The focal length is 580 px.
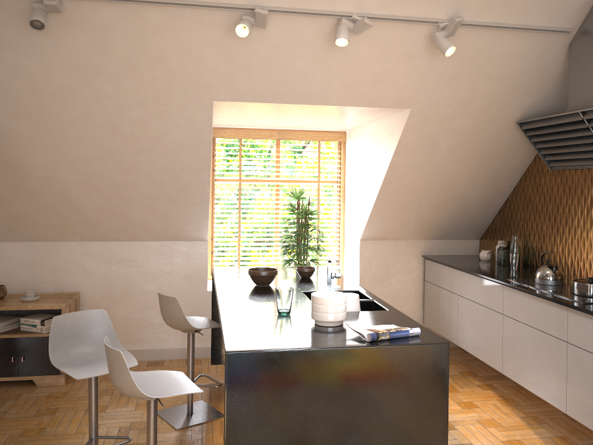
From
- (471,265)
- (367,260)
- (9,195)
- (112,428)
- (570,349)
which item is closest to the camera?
(570,349)

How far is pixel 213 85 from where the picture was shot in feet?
12.9

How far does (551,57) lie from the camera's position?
399 centimetres

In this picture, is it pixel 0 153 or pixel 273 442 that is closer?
pixel 273 442

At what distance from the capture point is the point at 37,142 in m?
4.21

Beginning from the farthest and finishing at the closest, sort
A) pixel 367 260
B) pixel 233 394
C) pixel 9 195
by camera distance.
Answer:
pixel 367 260
pixel 9 195
pixel 233 394

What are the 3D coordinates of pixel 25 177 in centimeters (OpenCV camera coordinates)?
(-207, -35, 450)

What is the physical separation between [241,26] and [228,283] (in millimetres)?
1751

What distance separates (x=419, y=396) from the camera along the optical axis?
2.63 metres

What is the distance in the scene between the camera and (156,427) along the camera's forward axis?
2902 millimetres

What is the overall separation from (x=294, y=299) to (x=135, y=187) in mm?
1873

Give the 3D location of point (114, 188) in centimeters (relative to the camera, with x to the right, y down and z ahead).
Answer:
(-146, -28, 471)

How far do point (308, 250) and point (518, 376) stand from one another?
2.46 meters

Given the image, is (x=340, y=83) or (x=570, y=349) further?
(x=340, y=83)

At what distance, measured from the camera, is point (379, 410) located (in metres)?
2.60

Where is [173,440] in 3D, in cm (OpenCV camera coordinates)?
(-77, 136, 377)

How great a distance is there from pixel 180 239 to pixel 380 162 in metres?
1.95

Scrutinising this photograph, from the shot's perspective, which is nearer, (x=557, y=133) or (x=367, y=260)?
(x=557, y=133)

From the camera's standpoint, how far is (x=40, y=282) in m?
5.22

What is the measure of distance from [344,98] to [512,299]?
1864mm

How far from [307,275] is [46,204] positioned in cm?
223

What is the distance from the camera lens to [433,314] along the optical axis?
5557 mm

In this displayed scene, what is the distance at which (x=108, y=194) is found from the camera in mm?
4756
